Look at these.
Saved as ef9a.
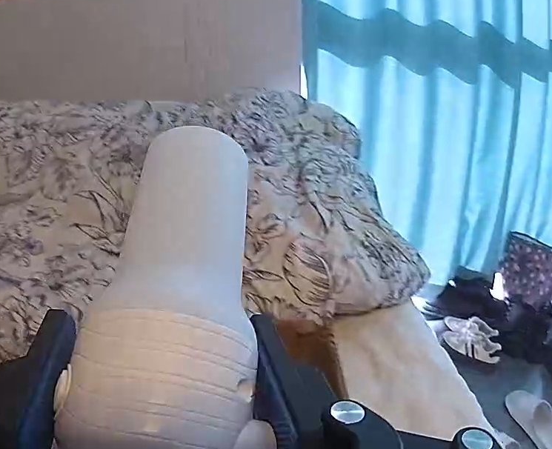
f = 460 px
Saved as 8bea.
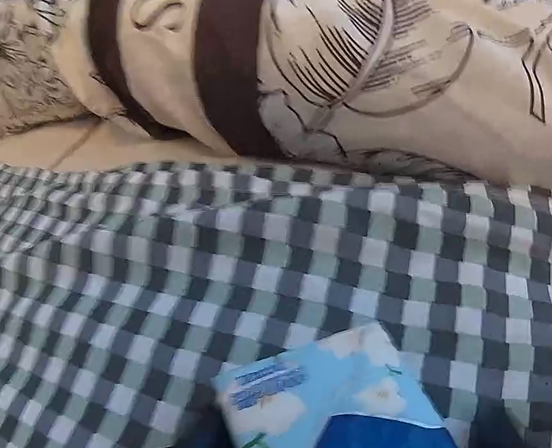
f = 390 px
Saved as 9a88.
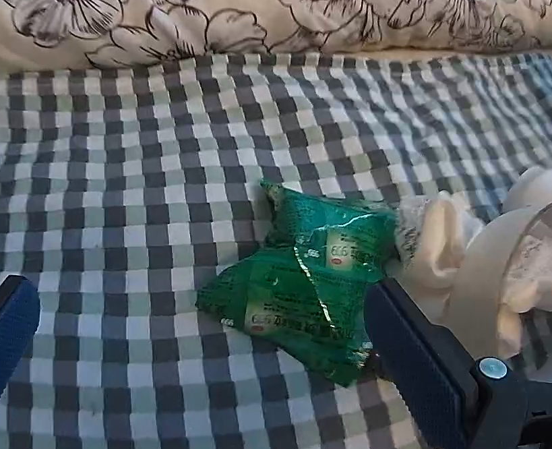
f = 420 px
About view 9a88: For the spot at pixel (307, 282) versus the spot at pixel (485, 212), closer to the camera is the spot at pixel (307, 282).
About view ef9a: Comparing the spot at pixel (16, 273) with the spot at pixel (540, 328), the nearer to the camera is the spot at pixel (16, 273).
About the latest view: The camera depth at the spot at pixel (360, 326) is 16 cm.
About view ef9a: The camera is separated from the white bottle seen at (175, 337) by 9 cm.
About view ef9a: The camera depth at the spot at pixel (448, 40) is 136 cm.
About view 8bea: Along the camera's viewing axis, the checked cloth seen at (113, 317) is 15 cm out.
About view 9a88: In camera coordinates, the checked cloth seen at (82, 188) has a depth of 18 cm.
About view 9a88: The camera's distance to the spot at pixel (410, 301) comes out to 11 cm.
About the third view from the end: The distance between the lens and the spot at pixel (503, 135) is 151 cm.
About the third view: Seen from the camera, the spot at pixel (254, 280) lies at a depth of 16 cm.
